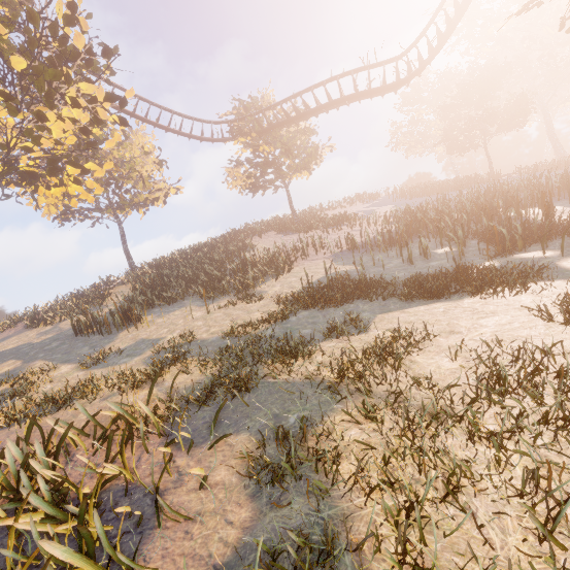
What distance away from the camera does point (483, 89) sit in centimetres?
3475

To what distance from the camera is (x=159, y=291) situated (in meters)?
18.8

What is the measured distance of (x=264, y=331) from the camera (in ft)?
32.1

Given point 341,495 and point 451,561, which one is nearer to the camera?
point 451,561

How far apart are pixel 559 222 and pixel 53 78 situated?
1773cm

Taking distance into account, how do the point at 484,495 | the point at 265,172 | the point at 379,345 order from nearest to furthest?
the point at 484,495
the point at 379,345
the point at 265,172

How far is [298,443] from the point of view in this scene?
443 centimetres

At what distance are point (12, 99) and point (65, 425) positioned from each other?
940 centimetres

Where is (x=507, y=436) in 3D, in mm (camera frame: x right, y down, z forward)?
(2505, 1712, 3919)

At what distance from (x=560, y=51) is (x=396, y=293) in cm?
5502

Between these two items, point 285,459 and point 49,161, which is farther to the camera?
point 49,161

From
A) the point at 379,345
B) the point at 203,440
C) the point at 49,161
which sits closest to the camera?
the point at 203,440

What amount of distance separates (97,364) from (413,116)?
173 ft

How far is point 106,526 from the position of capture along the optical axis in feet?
11.9

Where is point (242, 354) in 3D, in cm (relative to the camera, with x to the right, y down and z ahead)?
(-103, 163, 781)

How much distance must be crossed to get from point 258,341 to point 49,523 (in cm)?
584

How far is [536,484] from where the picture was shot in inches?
119

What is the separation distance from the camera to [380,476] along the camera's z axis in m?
3.73

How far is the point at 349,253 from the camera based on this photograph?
57.7 ft

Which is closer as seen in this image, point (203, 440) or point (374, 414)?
point (374, 414)

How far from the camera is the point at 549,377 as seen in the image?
4.81 m

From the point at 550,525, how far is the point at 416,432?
60.4 inches

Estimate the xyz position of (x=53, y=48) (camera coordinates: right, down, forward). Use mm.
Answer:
(-7428, -7544, 9994)
